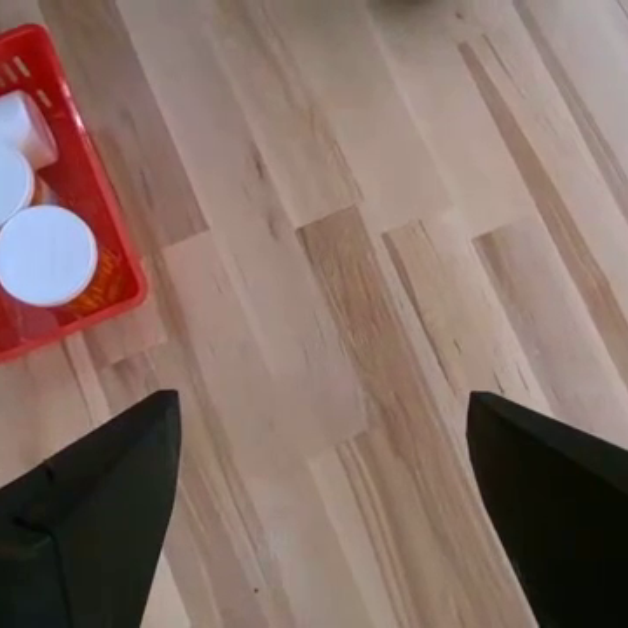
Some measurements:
Q: Could you check whether the gripper is right or left of the white cap at pixel (x=46, y=250) in this image?
A: Right
Q: If we drive the gripper forward 10 cm, do the fingertips go past the point where they'd be even with the white cap at pixel (x=46, y=250)? Write 1 for yes and 0 for no.
A: 0
